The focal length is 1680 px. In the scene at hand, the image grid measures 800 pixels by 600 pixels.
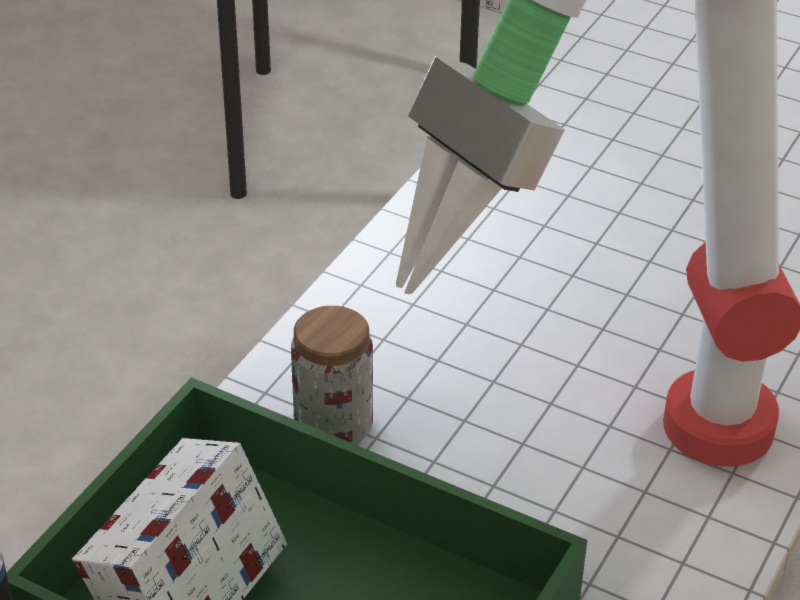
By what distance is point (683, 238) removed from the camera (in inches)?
68.68

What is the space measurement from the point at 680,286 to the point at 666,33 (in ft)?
1.569

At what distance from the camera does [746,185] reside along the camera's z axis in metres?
1.309

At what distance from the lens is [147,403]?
8.090 ft

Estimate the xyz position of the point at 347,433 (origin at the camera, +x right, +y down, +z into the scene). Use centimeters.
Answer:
(-4.7, 11.9, 149.2)

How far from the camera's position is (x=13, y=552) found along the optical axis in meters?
2.248

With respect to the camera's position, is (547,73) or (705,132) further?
(547,73)

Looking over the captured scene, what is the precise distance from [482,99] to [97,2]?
217.6 cm

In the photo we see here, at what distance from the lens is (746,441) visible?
1.477 m

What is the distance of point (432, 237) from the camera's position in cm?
133.1

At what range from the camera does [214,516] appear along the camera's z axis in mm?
1317

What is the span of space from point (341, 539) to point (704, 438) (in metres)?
0.333

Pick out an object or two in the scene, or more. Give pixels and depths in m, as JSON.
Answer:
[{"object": "box", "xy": [186, 531], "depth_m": 1.291}]

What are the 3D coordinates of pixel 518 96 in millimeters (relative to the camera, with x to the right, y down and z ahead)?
(91, -156, 1286)

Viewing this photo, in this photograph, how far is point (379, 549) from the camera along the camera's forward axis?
55.82 inches

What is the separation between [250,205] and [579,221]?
1153 millimetres

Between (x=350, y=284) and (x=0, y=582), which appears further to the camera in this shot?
(x=350, y=284)
